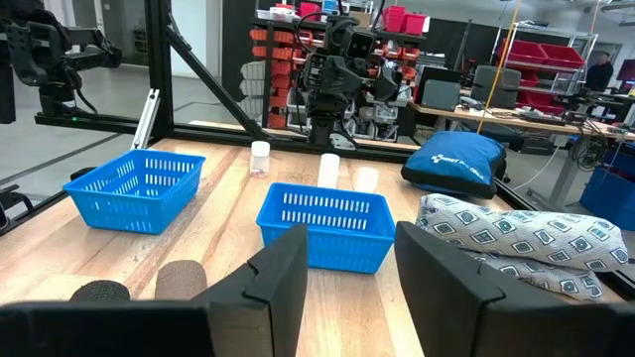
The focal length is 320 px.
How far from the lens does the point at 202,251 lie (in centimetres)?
37.0

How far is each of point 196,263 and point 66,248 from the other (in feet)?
0.516

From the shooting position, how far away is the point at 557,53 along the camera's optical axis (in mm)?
3527

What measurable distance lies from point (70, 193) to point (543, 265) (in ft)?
1.742

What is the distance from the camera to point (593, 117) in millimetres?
2572

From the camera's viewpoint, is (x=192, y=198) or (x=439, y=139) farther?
(x=439, y=139)

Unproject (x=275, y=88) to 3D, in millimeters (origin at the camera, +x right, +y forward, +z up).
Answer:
(-369, 2813, 801)

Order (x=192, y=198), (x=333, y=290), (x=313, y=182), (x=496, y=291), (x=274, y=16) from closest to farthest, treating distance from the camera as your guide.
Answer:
1. (x=496, y=291)
2. (x=333, y=290)
3. (x=192, y=198)
4. (x=313, y=182)
5. (x=274, y=16)

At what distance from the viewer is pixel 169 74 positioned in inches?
26.66

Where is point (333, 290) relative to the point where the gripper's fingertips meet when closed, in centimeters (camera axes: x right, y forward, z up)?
(0.6, 22.6, -9.5)

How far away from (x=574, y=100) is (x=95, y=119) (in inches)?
132.24

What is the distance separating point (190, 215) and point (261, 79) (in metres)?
2.559

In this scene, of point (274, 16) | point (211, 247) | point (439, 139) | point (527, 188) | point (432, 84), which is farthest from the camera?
point (527, 188)

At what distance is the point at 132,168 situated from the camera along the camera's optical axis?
0.476 m

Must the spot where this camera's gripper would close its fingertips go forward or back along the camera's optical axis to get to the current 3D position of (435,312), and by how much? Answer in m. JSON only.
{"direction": "back", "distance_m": 0.032}

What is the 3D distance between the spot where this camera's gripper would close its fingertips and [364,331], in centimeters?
21.9

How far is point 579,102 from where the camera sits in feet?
8.674

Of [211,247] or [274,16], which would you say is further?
[274,16]

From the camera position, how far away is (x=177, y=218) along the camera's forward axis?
42.5 cm

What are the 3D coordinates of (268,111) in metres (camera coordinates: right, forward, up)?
(-0.434, 2.846, 0.609)

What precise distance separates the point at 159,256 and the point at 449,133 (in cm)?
60.6

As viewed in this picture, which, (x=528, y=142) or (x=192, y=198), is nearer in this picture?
(x=192, y=198)

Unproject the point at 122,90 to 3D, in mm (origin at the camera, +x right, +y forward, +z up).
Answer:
(-2194, 3606, 1012)

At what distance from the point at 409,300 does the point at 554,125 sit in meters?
2.629

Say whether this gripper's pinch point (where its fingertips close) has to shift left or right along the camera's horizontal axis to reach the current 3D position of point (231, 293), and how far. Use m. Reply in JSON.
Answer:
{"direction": "left", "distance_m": 0.027}

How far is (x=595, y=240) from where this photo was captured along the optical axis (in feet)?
1.124

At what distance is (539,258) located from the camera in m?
0.355
